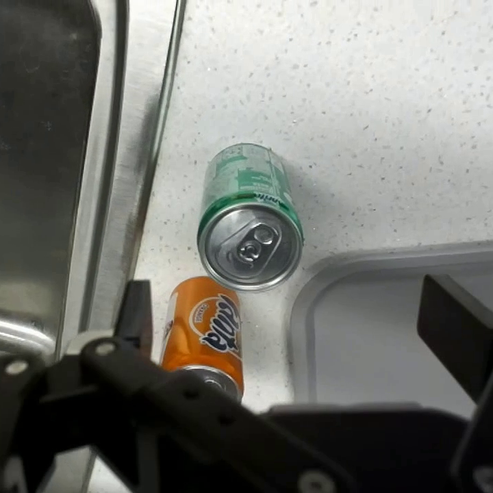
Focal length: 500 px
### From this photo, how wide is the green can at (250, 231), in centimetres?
5.2 cm, roughly.

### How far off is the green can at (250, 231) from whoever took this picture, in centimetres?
Around 25.8 cm.

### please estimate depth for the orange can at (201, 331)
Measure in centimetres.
It's about 32.7 cm away.

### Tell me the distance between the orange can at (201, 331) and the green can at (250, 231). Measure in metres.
Roughly 0.097 m in a straight line.

